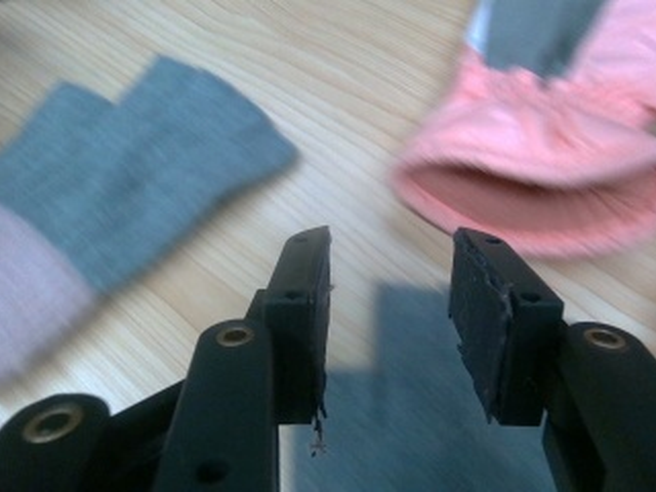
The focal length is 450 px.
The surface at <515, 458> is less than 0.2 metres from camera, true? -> Yes
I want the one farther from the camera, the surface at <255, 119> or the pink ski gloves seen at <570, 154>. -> The surface at <255, 119>
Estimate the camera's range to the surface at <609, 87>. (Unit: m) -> 0.169 metres
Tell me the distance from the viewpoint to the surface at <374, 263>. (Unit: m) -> 0.183 metres
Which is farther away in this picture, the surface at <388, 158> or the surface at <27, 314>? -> The surface at <388, 158>
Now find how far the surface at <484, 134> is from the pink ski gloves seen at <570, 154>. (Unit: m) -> 0.029 metres
